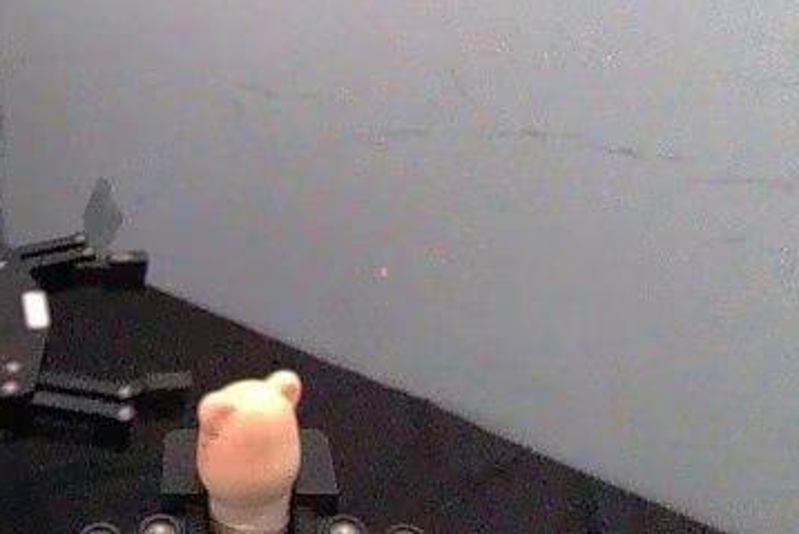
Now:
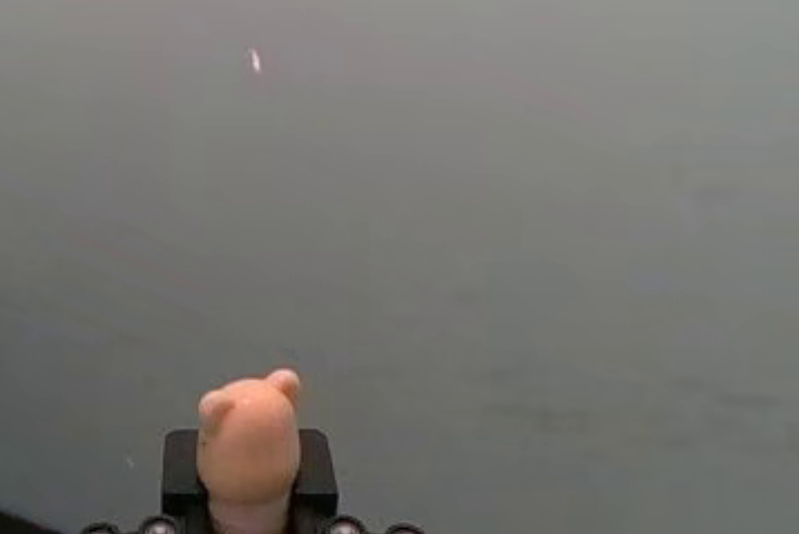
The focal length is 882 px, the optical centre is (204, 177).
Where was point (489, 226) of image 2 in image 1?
out of view
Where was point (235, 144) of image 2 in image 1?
out of view
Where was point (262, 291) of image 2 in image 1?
[602, 71]
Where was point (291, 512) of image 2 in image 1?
on the gripper
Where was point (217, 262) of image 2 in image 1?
[541, 34]
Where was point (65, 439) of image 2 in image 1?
[310, 241]
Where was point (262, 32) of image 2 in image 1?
out of view
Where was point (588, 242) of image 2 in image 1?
out of view
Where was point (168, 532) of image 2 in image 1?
on the gripper
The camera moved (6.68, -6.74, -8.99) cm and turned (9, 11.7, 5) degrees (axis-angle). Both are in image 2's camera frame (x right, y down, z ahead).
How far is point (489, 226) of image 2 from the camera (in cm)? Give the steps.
Match in image 1: out of view, so can't triangulate
Estimated depth ≈ 46.8 cm
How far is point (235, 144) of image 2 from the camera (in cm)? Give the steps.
Match in image 1: out of view, so can't triangulate
Estimated depth ≈ 56.6 cm
